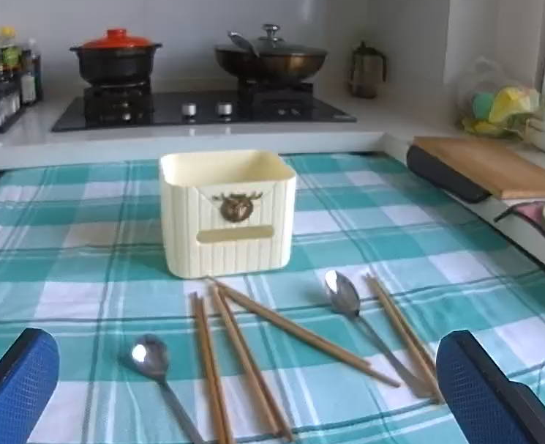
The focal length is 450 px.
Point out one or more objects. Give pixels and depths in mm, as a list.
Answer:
- cream holder (227, 211): 533 mm

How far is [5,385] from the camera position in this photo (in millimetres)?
81

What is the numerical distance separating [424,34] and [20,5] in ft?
4.146

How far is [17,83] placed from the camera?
1.156 meters

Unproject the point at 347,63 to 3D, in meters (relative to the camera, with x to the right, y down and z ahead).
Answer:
(0.277, -0.572, 1.560)

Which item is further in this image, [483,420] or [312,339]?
[312,339]

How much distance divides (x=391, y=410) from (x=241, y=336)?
172mm

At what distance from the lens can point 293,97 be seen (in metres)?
1.207

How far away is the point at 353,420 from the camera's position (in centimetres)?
37.0

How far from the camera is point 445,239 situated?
69.5cm

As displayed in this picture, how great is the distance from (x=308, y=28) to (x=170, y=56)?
1.604 feet

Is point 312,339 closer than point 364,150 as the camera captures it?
Yes

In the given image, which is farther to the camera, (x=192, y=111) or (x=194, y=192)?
(x=192, y=111)

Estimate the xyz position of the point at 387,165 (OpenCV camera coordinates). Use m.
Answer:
(0.265, -0.127, 1.011)

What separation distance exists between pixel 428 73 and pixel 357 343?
3.267ft

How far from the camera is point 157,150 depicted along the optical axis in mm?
928

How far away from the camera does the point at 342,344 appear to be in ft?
1.529

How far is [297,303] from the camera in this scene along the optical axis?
0.530 meters
